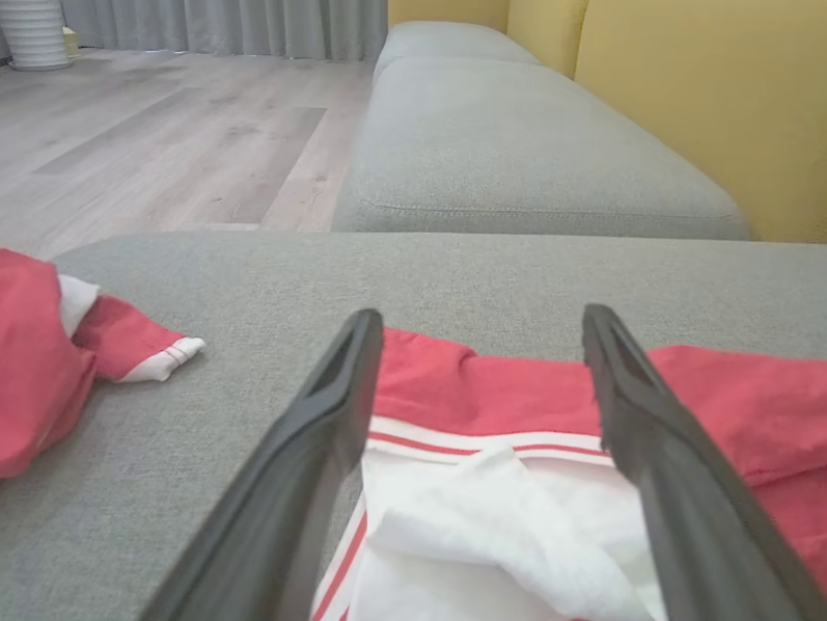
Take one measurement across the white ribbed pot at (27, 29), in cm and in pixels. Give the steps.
Physical size ≈ 28.8 cm
Opposite edges: (4, 34), (63, 24)
Size in the image = √((63 − 4)² + (34 − 24)²) = 60 px
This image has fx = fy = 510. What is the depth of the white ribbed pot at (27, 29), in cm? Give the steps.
Depth = focal length × physical size ÷ size in the image = 510 × 28.8 ÷ 60 = 244.8 cm
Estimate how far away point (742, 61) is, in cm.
78.0
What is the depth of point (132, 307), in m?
0.30
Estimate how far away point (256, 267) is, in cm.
39.1
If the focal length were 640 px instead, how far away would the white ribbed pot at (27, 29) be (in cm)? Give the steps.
Depth = focal length × physical size ÷ size in the image = 640 × 28.8 ÷ 60 = 307.2 cm
